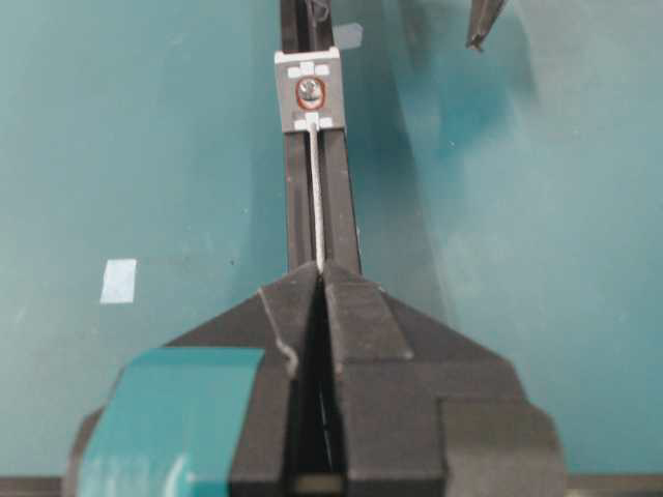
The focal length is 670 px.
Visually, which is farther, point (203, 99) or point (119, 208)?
point (203, 99)

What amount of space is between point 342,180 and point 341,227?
18 millimetres

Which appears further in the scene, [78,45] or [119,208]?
[78,45]

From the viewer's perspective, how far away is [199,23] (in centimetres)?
29.9

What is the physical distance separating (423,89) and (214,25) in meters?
0.098

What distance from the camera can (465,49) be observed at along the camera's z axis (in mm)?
288

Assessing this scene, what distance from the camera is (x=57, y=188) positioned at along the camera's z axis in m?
0.246

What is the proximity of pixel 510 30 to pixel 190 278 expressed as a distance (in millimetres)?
179

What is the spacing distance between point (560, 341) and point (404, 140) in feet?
0.319

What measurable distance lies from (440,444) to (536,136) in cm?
21.3

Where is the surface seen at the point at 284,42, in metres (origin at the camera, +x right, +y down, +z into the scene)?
(-0.016, -0.077, 0.242)

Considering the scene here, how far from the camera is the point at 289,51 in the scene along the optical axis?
237mm

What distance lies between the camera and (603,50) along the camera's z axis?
0.937 ft

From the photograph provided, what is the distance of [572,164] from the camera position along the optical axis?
0.249m

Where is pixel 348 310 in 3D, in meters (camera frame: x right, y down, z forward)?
(0.003, 0.008, 0.109)

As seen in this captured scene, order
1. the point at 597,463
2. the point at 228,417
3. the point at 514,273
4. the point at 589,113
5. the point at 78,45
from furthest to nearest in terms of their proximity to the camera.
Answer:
1. the point at 78,45
2. the point at 589,113
3. the point at 514,273
4. the point at 597,463
5. the point at 228,417

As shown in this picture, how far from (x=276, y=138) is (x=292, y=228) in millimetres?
77

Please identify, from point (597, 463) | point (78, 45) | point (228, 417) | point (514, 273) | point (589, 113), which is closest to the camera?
point (228, 417)

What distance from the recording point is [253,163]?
25.1 cm

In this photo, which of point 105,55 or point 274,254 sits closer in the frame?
point 274,254

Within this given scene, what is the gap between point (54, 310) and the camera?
21.7 cm

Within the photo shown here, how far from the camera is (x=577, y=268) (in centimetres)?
22.2

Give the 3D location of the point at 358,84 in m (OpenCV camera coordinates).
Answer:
(0.013, -0.071, 0.277)
